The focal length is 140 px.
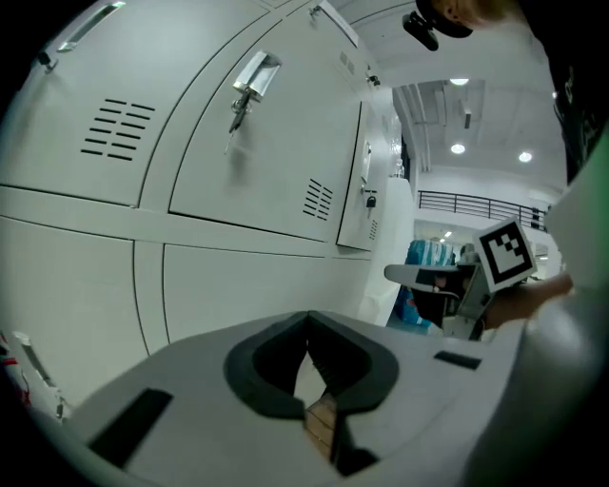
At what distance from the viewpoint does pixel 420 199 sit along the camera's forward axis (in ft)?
14.76

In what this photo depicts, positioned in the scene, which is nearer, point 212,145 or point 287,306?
point 212,145

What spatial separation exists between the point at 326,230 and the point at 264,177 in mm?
158

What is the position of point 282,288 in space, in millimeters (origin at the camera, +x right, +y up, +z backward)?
(-35, -74, -227)

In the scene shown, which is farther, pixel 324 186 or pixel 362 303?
pixel 362 303

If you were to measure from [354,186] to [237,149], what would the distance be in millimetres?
255

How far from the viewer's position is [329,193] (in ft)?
0.88

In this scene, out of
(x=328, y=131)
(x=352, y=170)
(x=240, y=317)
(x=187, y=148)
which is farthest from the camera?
(x=352, y=170)

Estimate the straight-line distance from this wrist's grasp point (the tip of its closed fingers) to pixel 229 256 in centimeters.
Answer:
11.6

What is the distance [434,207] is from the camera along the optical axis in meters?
4.19

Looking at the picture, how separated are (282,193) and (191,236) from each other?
0.419 feet

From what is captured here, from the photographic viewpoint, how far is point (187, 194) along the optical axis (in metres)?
0.12

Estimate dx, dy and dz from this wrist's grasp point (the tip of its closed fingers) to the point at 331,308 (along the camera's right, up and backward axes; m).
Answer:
(0.067, -0.121, -0.252)

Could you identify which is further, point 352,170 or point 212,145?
point 352,170

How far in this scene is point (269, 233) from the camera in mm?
195

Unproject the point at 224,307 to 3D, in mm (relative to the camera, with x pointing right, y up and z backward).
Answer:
(-103, -83, -163)

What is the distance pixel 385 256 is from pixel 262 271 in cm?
52.2

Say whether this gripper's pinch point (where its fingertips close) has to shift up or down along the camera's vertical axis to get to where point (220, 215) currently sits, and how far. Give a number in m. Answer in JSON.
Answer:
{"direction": "up", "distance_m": 0.085}

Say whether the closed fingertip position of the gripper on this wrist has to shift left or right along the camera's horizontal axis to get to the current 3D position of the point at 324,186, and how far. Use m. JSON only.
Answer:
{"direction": "right", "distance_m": 0.032}

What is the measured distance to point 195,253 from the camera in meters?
0.13

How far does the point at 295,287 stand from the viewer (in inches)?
9.81

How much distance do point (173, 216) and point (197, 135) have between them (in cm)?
8.9

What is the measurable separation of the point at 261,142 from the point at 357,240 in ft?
1.02

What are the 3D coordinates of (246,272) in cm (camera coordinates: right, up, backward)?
(-7.5, -3.8, -18.0)

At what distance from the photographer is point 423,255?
1.14 metres

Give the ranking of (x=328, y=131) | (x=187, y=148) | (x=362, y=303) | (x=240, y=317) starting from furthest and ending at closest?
(x=362, y=303)
(x=328, y=131)
(x=240, y=317)
(x=187, y=148)

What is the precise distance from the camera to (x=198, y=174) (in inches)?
4.79
